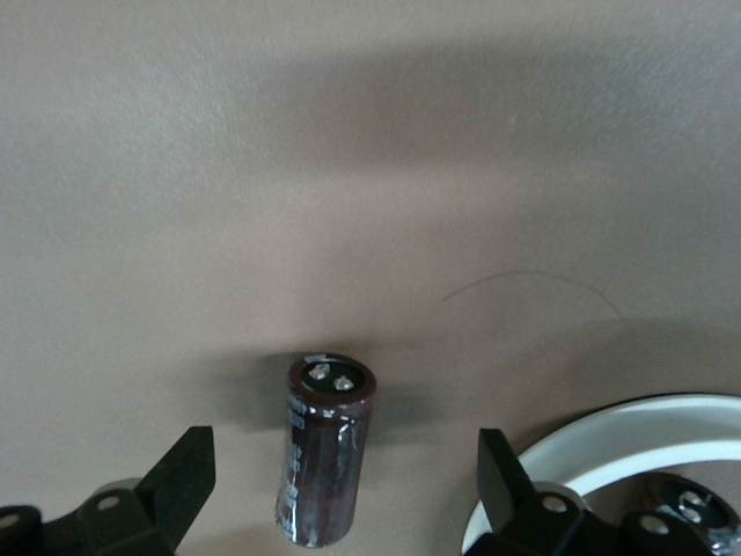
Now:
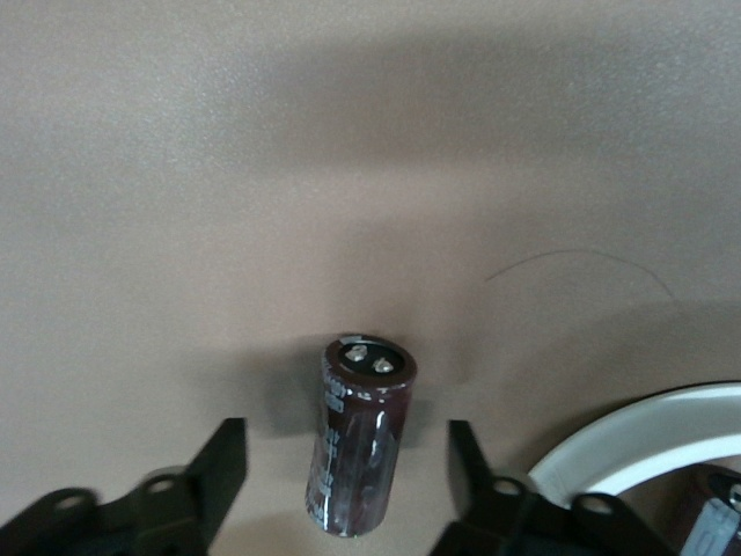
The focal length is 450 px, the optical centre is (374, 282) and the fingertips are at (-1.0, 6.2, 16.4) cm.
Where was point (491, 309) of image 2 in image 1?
[448, 327]
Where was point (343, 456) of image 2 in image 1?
[306, 470]
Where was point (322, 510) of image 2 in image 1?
[289, 522]
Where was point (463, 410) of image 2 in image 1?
[427, 422]
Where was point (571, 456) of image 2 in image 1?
[530, 466]
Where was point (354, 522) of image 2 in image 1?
[321, 533]
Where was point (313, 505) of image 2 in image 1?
[281, 517]
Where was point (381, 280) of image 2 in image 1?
[343, 300]
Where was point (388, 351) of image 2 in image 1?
[350, 368]
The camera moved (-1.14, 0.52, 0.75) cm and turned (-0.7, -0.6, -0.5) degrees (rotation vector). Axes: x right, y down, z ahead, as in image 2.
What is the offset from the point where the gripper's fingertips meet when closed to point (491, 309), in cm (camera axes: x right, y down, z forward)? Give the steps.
Match in image 1: (448, 327)
Lens distortion: small
With the camera's turn undone = (448, 327) rotated by (0.7, 0.6, 0.5) degrees = (452, 322)
Parallax in x = 452 − 491 = -39 px
Pixels from centre = 452 − 374 = 78 px
Depth = (focal length × move right − pixels from centre × move ahead) ÷ parallax = (450 × (-1.14) − 78 × 0.75) ÷ (-39) = (-513 − 58.5) ÷ (-39) = -571.5 ÷ (-39) = 14.7 cm
Right of the camera = (x − centre x) × depth ÷ focal length = (491 − 374) × 14.7 ÷ 450 = 3.8 cm
Down from the camera = (y − centre y) × depth ÷ focal length = (309 − 282) × 14.7 ÷ 450 = 0.9 cm
From the fingertips = (right, down, depth) − fingertips = (3.8, 0.9, 14.7) − (-1.0, 6.2, 16.4) = (4.8, -5.3, -1.7) cm
Would the fingertips close on that exact spot? no
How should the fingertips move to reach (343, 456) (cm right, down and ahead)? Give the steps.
Match in image 1: (306, 470)
Lens distortion: small
With the camera's turn undone = (306, 470) rotated by (0.7, 0.6, 0.5) degrees = (310, 463)
Parallax in x = 310 − 343 = -33 px
Pixels from centre = 310 − 374 = -64 px
Depth = (focal length × move right − pixels from centre × move ahead) ÷ parallax = (450 × (-1.14) − (-64) × 0.75) ÷ (-33) = (-513 − (-48)) ÷ (-33) = -465 ÷ (-33) = 14.1 cm
Right of the camera = (x − centre x) × depth ÷ focal length = (343 − 374) × 14.1 ÷ 450 = -1.0 cm
Down from the camera = (y − centre y) × depth ÷ focal length = (456 − 282) × 14.1 ÷ 450 = 5.5 cm
From the fingertips = (right, down, depth) − fingertips = (-1.0, 5.5, 14.1) − (-1.0, 6.2, 16.4) = (0.0, -0.7, -2.3) cm
Would the fingertips close on that exact spot? yes
